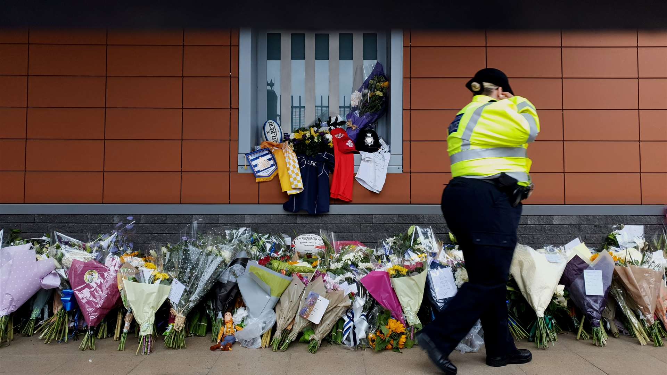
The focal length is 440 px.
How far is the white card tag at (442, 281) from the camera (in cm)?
328.3
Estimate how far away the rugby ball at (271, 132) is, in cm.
543.0
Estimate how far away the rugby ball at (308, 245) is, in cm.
451.6
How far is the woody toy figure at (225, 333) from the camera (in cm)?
335.2
